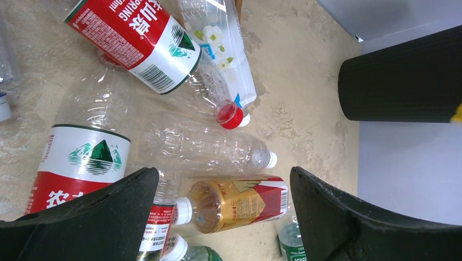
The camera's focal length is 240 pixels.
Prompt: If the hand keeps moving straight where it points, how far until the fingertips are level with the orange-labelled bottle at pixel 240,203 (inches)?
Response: 1.9 in

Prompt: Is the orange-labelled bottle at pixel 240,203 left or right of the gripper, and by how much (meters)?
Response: 0.015 m to the right

